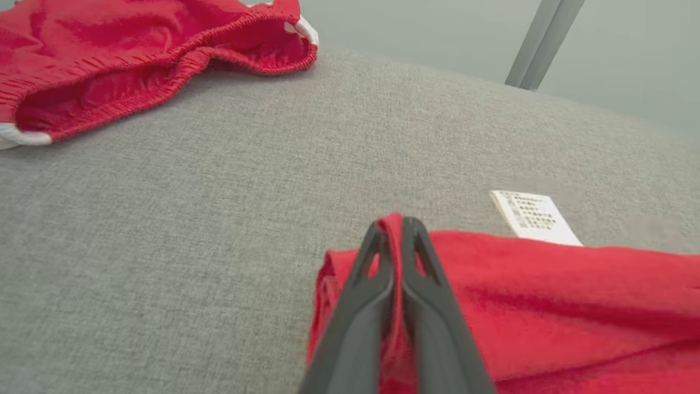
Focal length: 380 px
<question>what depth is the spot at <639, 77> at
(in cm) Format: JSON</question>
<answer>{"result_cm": 59.6}</answer>
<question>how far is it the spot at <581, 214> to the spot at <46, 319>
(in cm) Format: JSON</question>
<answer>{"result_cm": 25.7}</answer>
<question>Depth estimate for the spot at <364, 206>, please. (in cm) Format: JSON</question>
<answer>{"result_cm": 19.0}</answer>
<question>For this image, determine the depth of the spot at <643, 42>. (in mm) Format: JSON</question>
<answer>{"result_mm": 559}</answer>
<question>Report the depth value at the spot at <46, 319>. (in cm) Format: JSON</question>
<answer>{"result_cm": 13.2}</answer>
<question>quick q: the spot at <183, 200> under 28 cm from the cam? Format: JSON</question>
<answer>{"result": true}</answer>
